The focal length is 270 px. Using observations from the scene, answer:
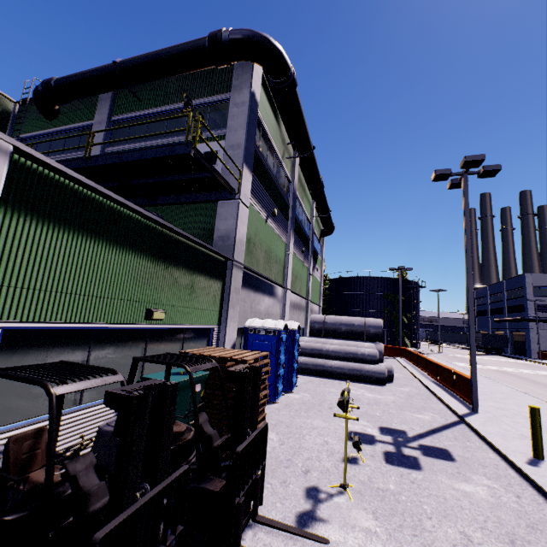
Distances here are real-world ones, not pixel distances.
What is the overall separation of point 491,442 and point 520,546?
4272 millimetres

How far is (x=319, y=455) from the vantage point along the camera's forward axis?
6.22 meters

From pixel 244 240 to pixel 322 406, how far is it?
23.1ft

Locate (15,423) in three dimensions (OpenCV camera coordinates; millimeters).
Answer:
(-3942, 2294, 4184)

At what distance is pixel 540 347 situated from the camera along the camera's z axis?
4778 centimetres

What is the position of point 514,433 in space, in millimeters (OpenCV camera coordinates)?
(7271, 4843, 8266)

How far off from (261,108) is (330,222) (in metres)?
16.8

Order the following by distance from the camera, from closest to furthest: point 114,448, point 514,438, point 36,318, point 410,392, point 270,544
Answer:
point 270,544, point 114,448, point 36,318, point 514,438, point 410,392

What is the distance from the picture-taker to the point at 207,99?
12.6 metres

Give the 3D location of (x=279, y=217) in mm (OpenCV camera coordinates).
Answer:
(338, -3406, 16641)

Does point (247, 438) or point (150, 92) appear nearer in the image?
point (247, 438)

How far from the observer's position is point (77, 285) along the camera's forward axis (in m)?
4.96

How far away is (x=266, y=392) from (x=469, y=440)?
5.98 metres

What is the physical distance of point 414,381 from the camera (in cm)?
1647

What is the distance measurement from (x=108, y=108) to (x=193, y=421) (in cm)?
1661

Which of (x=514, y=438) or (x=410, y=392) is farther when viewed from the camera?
(x=410, y=392)

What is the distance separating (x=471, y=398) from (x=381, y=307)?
39592mm

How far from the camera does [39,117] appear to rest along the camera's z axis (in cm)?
1636

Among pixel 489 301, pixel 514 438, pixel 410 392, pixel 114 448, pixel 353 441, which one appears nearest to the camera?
pixel 114 448

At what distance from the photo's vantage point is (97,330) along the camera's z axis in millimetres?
5500

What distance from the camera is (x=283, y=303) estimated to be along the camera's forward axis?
17.8 meters

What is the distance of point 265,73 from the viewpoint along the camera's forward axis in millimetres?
13680
